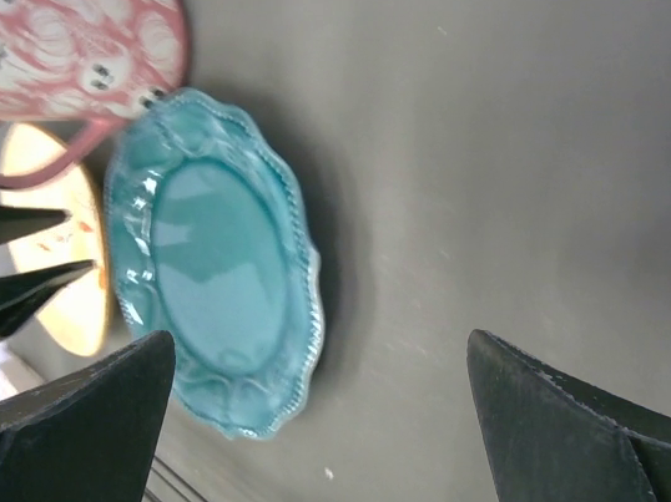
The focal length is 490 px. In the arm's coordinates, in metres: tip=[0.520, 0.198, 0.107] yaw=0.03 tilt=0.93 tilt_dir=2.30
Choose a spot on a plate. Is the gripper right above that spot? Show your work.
Plate: at (215, 258)
Spot straight below the gripper: (446, 292)
Offset right in the image: about -0.151 m
Offset up in the image: about -0.003 m
Image right, in the arm's axes = (cos(yaw), sin(yaw)) = (cos(0.03), sin(0.03)) = (1.000, 0.030)
Image up, in the arm's axes = (-sin(yaw), cos(yaw)) = (-0.030, 1.000)
Move = offset right * image right + offset up * image up = -0.151 * (1.000, 0.030) + (-0.003) * (-0.030, 1.000) = (-0.151, -0.008) m
Goal = tip + move = (0.520, 0.198) + (-0.151, -0.008) = (0.369, 0.190) m
Distance to move = sqrt((-0.151)^2 + (-0.008)^2) = 0.151 m
Lined up (within 0.02 m)? 0.151 >= 0.02, so no
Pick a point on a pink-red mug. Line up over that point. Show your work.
Pink-red mug: at (35, 45)
Spot straight below the gripper: (446, 292)
Offset right in the image: about -0.166 m
Offset up in the image: about 0.106 m
Image right, in the arm's axes = (cos(yaw), sin(yaw)) = (cos(0.03), sin(0.03)) = (1.000, 0.030)
Image up, in the arm's axes = (-sin(yaw), cos(yaw)) = (-0.030, 1.000)
Move = offset right * image right + offset up * image up = -0.166 * (1.000, 0.030) + 0.106 * (-0.030, 1.000) = (-0.169, 0.101) m
Goal = tip + move = (0.520, 0.198) + (-0.169, 0.101) = (0.351, 0.299) m
Distance to move = sqrt((-0.169)^2 + 0.101^2) = 0.197 m
Lined up already (within 0.02 m)? 0.197 >= 0.02, so no
